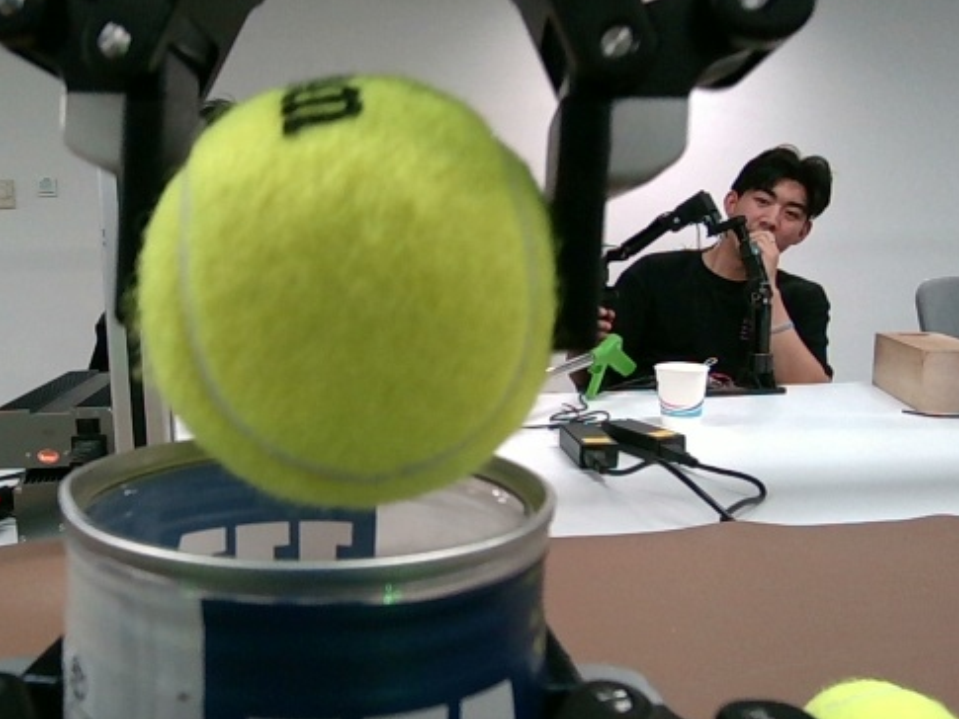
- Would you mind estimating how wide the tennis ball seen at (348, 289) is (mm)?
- 55 millimetres
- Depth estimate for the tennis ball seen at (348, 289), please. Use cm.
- 9.1 centimetres
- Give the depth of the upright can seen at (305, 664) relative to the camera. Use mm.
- 87 millimetres
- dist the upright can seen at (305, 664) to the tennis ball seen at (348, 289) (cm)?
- 4.3 centimetres
